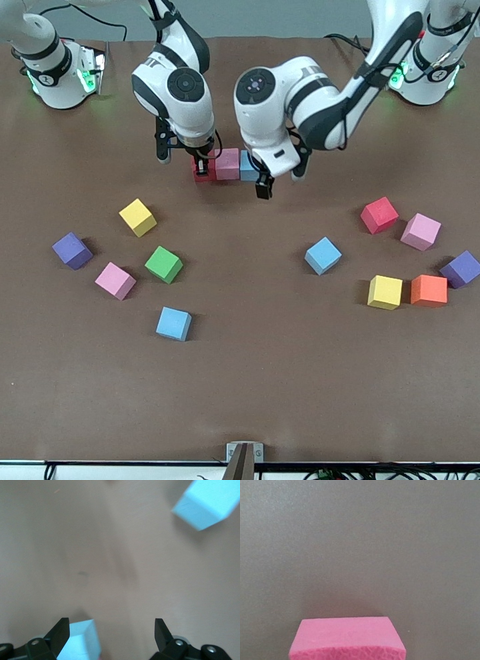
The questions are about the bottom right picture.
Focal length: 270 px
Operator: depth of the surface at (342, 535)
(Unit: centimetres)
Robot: ~18.4 cm
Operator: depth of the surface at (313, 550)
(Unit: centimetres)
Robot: ~18.3 cm
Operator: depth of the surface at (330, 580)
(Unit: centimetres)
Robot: ~18.5 cm
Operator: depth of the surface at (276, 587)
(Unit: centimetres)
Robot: ~18.2 cm
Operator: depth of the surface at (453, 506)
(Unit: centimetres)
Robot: ~18.9 cm
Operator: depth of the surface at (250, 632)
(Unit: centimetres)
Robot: ~18.1 cm
